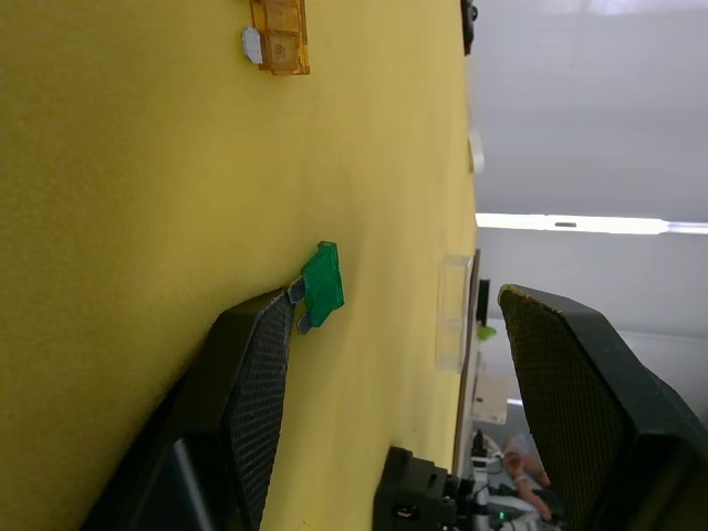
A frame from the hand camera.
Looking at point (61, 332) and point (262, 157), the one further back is point (262, 157).
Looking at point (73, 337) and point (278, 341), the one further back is point (278, 341).
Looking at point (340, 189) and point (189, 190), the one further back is point (340, 189).
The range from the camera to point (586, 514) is 6.2 cm.
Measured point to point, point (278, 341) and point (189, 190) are 3.0 cm apart.
